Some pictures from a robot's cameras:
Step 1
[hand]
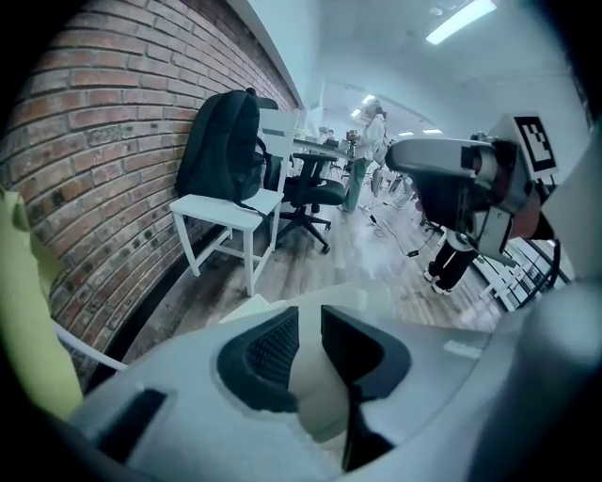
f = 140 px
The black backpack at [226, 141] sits 0.450 m from the camera.
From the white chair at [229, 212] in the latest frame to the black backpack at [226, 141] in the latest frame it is 0.286 m.
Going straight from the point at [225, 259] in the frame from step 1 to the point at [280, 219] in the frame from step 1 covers 0.647 m.
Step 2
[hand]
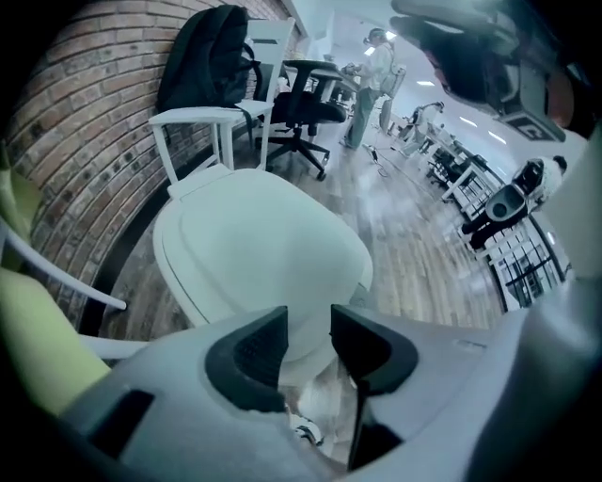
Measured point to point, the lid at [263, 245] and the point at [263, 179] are 0.105 m apart.
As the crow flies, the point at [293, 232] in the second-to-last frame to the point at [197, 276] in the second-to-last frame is 0.815 m.
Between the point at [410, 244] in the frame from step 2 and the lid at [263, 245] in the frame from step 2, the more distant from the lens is the point at [410, 244] in the frame from step 2.
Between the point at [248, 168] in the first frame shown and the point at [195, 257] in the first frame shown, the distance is 0.609 m.
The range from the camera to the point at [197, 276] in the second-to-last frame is 0.670 m.
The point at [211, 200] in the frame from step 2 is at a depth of 0.158 m.
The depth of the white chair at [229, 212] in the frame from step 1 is 0.474 m.
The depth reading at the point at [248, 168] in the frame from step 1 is 0.543 m.
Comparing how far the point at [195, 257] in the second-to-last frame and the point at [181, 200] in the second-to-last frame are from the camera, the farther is the point at [195, 257] in the second-to-last frame.
